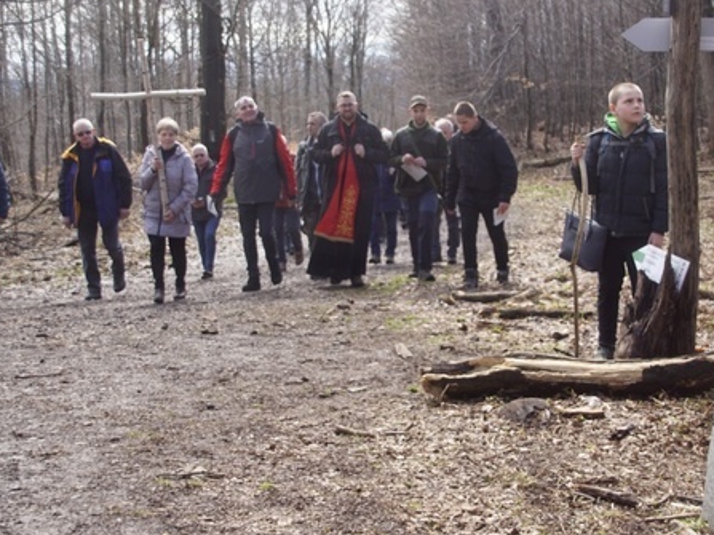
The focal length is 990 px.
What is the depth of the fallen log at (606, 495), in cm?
465.6
